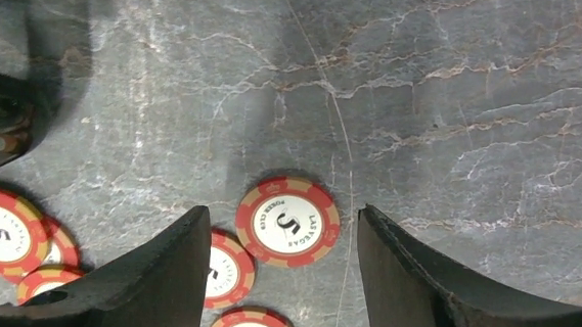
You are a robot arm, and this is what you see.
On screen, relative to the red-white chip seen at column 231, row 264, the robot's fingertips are higher.
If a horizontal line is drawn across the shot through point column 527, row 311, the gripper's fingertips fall above it.
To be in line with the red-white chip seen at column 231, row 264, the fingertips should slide 0.8 in to the left.
